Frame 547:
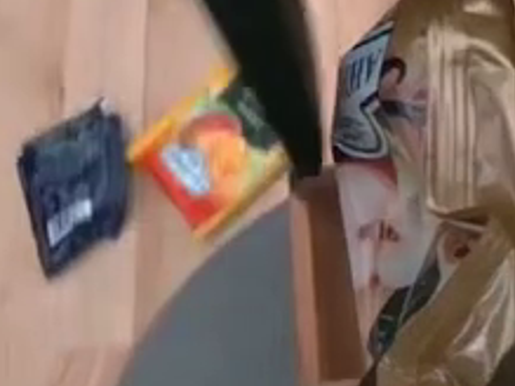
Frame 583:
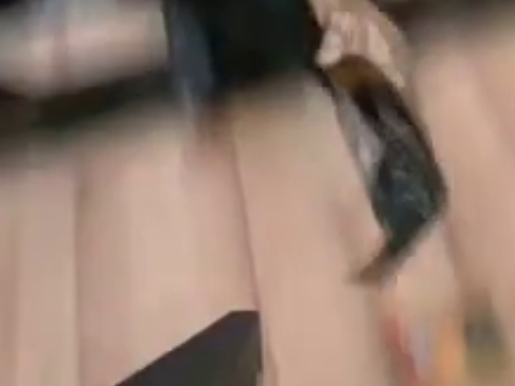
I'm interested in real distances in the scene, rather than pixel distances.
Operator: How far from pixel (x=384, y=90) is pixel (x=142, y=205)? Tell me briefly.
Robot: Close to 485 millimeters.
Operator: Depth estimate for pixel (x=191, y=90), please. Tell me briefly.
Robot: About 704 millimeters.
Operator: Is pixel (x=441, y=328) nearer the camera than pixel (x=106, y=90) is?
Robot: yes
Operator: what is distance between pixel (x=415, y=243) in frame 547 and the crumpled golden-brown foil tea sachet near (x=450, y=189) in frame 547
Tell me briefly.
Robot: About 8 millimeters apart.
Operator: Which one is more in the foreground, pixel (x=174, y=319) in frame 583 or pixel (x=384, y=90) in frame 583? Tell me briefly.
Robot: Pixel (x=384, y=90) in frame 583 is the nearer one.
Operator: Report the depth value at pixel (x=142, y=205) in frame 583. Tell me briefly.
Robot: About 642 millimeters.
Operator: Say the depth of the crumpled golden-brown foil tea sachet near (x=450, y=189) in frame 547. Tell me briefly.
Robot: It's about 92 millimeters away.
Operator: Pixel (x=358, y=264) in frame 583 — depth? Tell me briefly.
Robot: Close to 550 millimeters.
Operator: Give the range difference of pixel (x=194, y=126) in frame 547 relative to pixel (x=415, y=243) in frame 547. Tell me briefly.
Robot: The gap is 295 millimeters.
